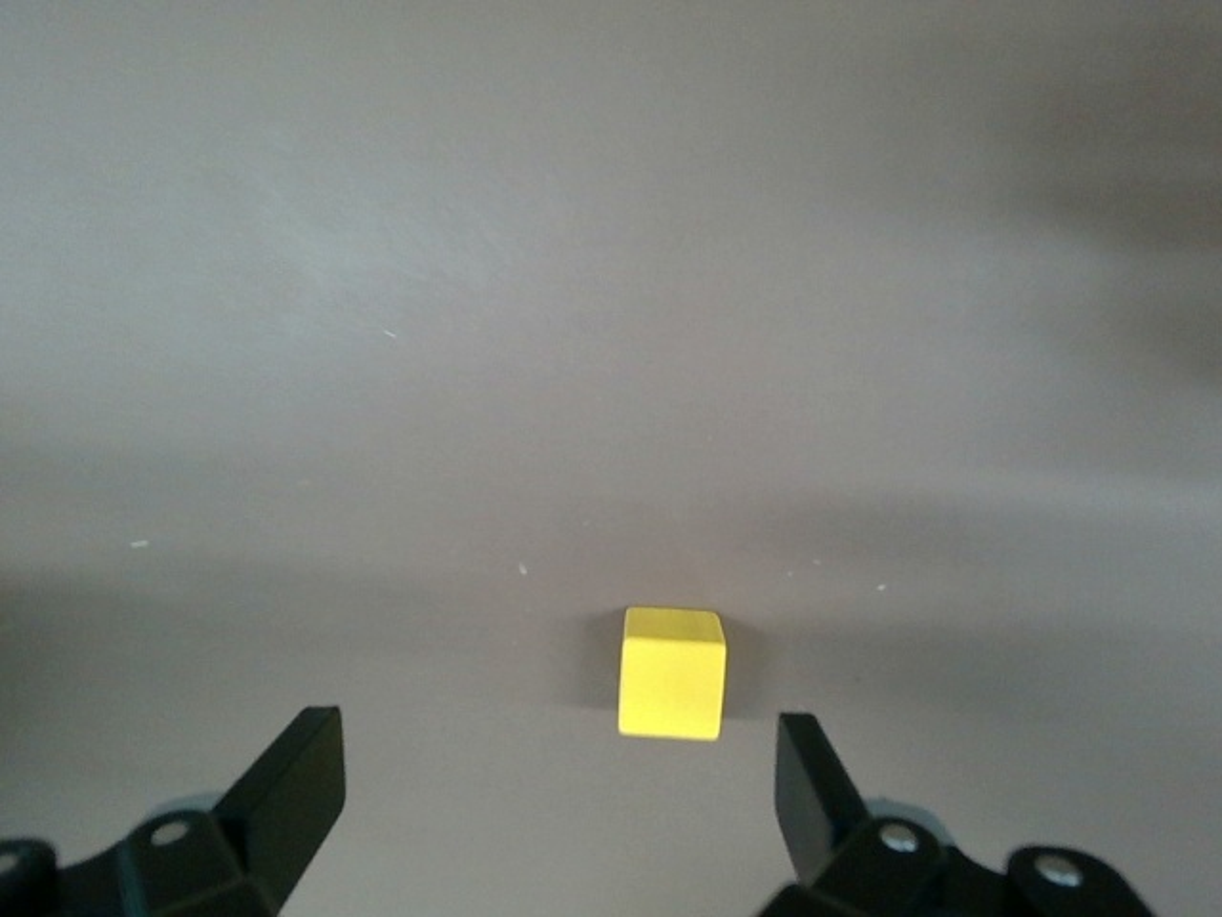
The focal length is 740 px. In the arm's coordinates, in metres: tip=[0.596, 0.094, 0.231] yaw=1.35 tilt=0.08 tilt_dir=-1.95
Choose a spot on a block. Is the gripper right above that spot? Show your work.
Block: pixel (673, 663)
Spot straight below the gripper: (627, 529)
Gap right in the picture ≈ 0.024 m
Gap up in the picture ≈ -0.057 m
Picture right, in the arm's axes = (cos(yaw), sin(yaw)) = (cos(1.35), sin(1.35)) = (0.219, 0.976)
Picture up, in the arm's axes = (-sin(yaw), cos(yaw)) = (-0.976, 0.219)
Move = gap right * picture right + gap up * picture up = 0.024 * (0.219, 0.976) + (-0.057) * (-0.976, 0.219) = (0.061, 0.011) m
New position = tip + move = (0.596, 0.094) + (0.061, 0.011) = (0.657, 0.105) m
Length of the move = sqrt(0.061^2 + 0.011^2) = 0.062 m
Lined up (within 0.02 m)? 0.062 >= 0.02, so no
